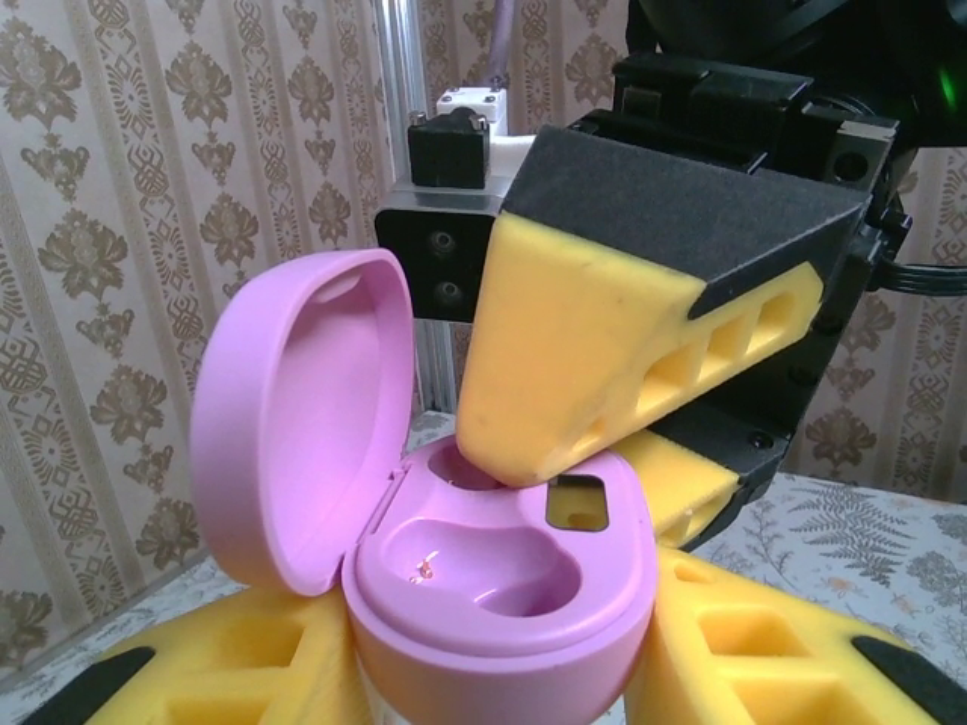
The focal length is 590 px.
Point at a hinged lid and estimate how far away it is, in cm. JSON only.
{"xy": [302, 423], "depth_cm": 8.3}
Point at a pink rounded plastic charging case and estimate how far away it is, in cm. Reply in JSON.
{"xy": [499, 589], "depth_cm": 7.5}
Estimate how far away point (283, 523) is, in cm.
7.2
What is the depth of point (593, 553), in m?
0.07
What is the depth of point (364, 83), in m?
0.73
